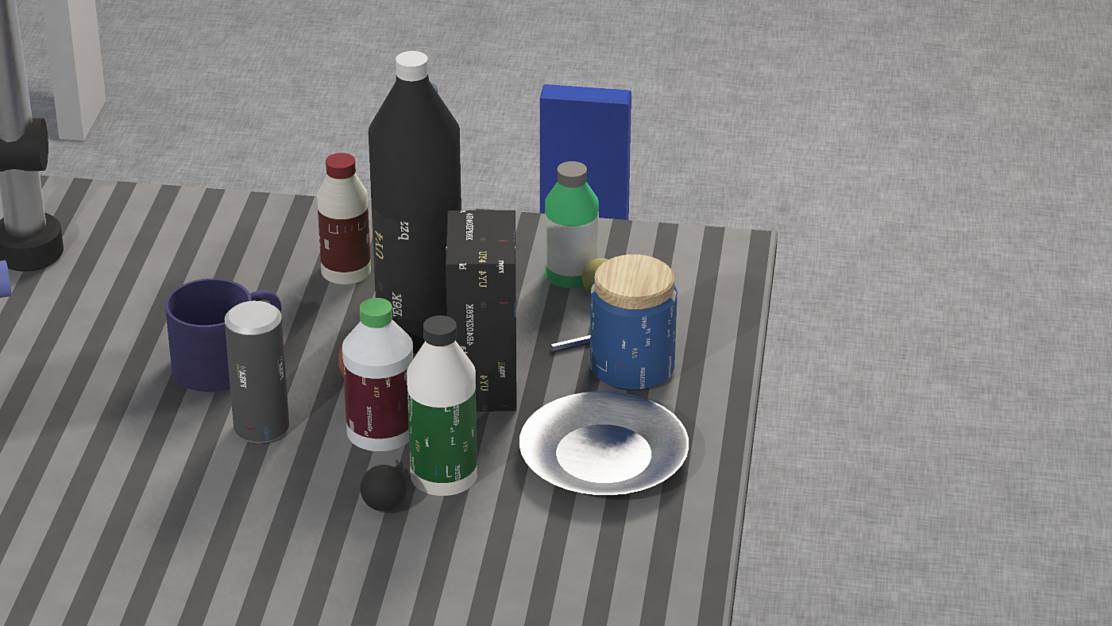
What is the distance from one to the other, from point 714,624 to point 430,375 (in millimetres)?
339

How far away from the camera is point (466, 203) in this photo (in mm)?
4137

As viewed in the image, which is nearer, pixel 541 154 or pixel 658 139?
pixel 541 154

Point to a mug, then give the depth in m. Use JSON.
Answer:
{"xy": [204, 330], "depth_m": 2.510}

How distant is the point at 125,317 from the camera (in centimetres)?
265.6

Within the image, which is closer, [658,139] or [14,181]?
[14,181]

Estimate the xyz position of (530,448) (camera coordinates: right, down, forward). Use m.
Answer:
(-0.024, 0.127, 2.455)

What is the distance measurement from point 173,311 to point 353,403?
23.2 cm

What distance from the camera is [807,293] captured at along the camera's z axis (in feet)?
12.906

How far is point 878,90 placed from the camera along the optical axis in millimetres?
4435

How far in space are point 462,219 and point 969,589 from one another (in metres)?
1.172

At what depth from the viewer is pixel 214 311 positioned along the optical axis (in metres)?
2.596

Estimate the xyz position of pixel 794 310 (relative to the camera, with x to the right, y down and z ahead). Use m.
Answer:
(0.356, -0.004, 3.897)

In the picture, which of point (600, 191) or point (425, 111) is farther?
point (600, 191)

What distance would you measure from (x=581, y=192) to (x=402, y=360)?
1.068 ft

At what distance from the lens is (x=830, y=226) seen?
4.086m

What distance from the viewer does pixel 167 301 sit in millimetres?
2543

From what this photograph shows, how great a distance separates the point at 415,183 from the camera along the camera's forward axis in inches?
98.11
